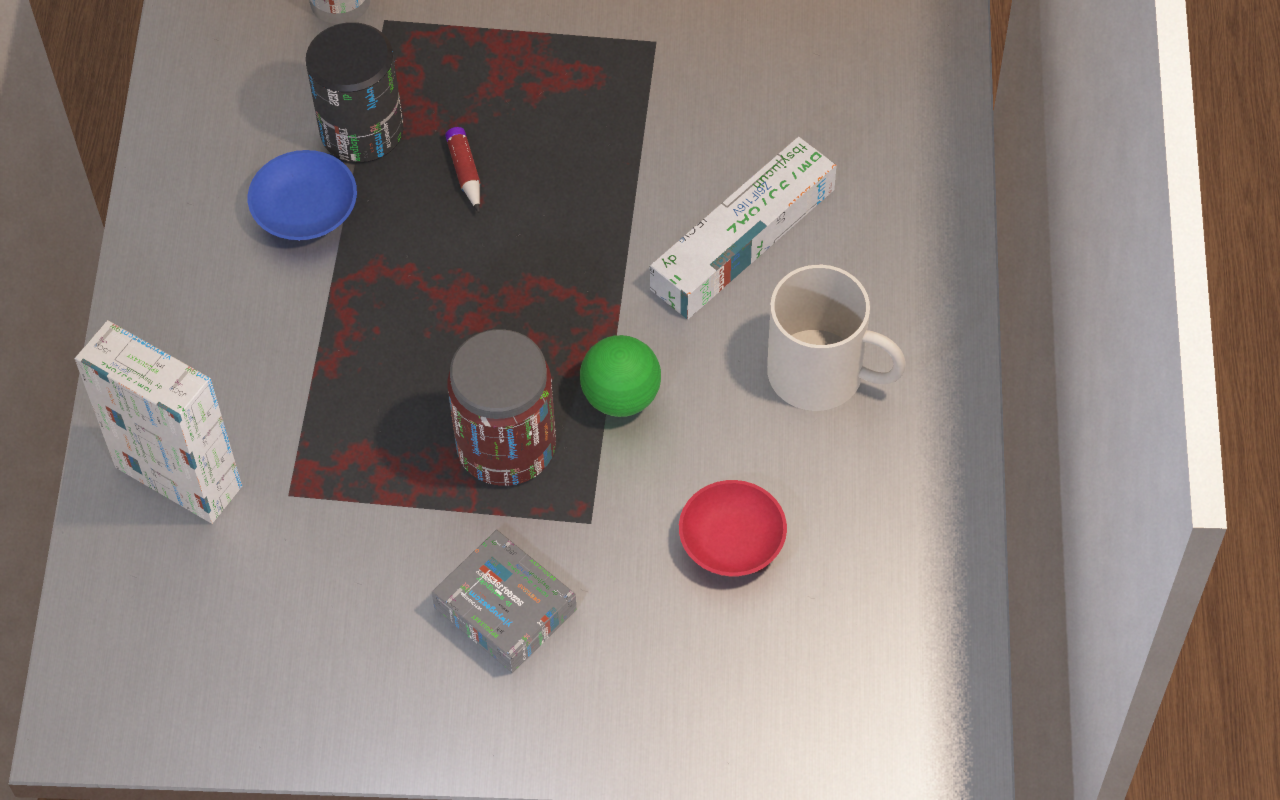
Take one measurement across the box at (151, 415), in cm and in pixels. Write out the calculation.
Physical span ≈ 14.9 cm
Endpoints: (80, 374), (235, 465)
Apparent span = √((235 - 80)² + (465 - 374)²) = 180 px
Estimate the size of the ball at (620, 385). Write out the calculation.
Physical span ≈ 6.6 cm
Endpoints: (620, 335), (620, 416)
Apparent span = 416 - 335 = 81 px
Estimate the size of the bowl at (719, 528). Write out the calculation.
Physical span ≈ 8.5 cm
Endpoints: (679, 528), (786, 528)
Apparent span = 786 - 679 = 107 px
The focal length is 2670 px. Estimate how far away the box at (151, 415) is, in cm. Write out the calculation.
Distance from the camera = focal length × physical span / apparent span = 2670 × 14.9 / 180 = 221.0 cm
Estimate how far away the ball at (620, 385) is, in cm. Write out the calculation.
Distance from the camera = focal length × physical span / apparent span = 2670 × 6.6 / 81 = 217.6 cm
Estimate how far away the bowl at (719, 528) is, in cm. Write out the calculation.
Distance from the camera = focal length × physical span / apparent span = 2670 × 8.5 / 107 = 212.1 cm
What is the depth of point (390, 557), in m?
2.142
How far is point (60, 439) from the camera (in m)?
2.980
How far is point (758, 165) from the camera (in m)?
2.332
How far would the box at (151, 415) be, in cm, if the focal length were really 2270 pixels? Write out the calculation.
Distance from the camera = focal length × physical span / apparent span = 2270 × 14.9 / 180 = 187.9 cm
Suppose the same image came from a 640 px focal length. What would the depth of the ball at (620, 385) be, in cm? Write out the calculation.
Distance from the camera = focal length × physical span / apparent span = 640 × 6.6 / 81 = 52.1 cm
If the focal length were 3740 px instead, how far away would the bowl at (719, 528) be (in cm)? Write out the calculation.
Distance from the camera = focal length × physical span / apparent span = 3740 × 8.5 / 107 = 297.1 cm
